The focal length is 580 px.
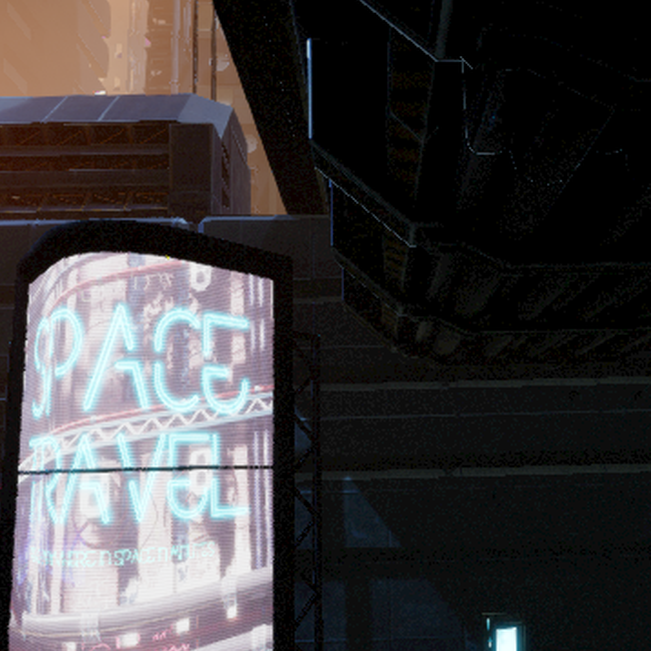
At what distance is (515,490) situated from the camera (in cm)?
564

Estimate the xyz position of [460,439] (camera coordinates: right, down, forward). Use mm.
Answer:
(1416, 1191, 5819)

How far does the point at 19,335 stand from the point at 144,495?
197 cm

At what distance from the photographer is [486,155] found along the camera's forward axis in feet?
7.18

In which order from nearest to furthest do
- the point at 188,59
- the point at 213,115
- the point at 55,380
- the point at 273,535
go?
1. the point at 273,535
2. the point at 55,380
3. the point at 213,115
4. the point at 188,59

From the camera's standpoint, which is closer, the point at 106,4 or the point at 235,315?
the point at 235,315

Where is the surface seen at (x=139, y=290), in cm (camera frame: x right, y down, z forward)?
(-197, -34, 658)

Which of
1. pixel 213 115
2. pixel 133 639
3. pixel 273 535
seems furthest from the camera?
pixel 213 115

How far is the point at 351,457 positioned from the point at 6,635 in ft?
11.6

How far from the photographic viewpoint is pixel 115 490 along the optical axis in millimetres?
6014

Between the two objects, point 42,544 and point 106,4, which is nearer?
point 42,544

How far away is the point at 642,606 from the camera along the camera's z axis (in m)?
5.43

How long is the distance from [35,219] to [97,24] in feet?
130

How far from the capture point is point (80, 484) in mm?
6085

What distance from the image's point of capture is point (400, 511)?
18.7 feet

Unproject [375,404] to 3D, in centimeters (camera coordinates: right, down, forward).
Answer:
(54, 85, 599)

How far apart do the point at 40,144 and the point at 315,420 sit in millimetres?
4909

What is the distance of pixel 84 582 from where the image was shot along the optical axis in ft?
19.7

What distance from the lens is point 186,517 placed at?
6.06 metres

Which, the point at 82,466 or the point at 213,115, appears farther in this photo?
the point at 213,115

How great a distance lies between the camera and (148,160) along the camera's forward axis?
25.3 ft

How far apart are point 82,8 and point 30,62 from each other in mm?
8426

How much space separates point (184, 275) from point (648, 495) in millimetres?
5405
